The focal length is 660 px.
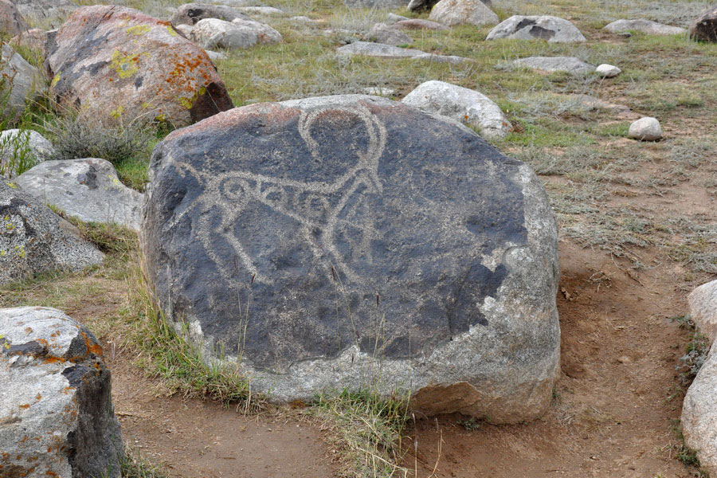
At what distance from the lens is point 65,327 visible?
2049mm

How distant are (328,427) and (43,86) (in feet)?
19.3

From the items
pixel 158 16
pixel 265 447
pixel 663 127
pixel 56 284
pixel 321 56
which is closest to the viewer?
pixel 265 447

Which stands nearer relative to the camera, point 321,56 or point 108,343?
point 108,343

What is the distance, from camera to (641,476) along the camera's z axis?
2.78 meters

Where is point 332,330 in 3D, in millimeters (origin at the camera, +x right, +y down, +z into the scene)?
(-114, 403, 2900)

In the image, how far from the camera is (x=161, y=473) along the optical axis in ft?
7.38

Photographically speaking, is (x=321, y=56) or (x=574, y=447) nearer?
(x=574, y=447)

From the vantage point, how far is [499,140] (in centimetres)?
664

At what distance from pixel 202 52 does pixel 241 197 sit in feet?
13.6

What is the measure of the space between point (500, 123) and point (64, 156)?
4221 mm

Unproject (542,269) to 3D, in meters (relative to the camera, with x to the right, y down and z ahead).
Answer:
(0.85, 0.14, 3.03)

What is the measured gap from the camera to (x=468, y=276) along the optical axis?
2961mm

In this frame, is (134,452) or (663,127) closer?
(134,452)

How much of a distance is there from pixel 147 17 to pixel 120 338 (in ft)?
15.8

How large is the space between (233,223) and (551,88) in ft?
21.7

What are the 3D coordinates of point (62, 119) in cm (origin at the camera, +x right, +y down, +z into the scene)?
(-292, -117, 647)

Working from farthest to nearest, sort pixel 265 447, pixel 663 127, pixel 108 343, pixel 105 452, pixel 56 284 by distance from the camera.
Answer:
1. pixel 663 127
2. pixel 56 284
3. pixel 108 343
4. pixel 265 447
5. pixel 105 452

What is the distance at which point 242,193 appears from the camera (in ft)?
10.3

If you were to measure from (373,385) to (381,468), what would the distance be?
15.5 inches

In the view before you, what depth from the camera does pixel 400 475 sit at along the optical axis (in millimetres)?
2555

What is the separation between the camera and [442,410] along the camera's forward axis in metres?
3.01

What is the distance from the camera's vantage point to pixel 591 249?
4363 mm
